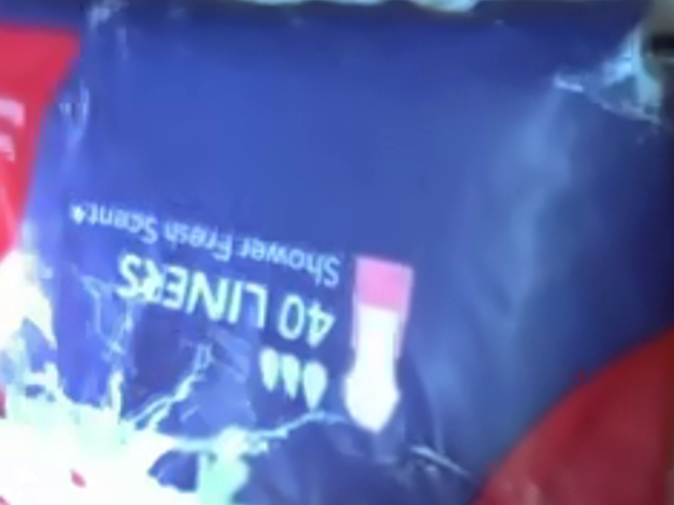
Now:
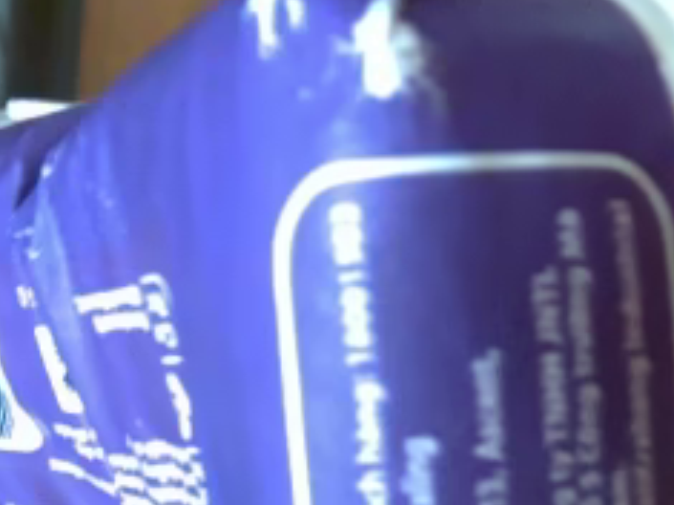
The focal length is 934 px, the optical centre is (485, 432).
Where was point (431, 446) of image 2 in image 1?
moved
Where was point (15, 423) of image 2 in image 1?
moved
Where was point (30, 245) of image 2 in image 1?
moved
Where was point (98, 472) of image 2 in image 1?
moved
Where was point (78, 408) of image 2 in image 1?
moved
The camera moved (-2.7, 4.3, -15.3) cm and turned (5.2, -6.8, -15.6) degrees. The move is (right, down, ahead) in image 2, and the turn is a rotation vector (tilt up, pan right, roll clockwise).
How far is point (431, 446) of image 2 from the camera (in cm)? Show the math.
In image 1: it moved, so can't triangulate
Estimated depth ≈ 5.4 cm
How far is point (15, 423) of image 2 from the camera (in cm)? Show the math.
In image 1: it moved, so can't triangulate
Estimated depth ≈ 11.1 cm
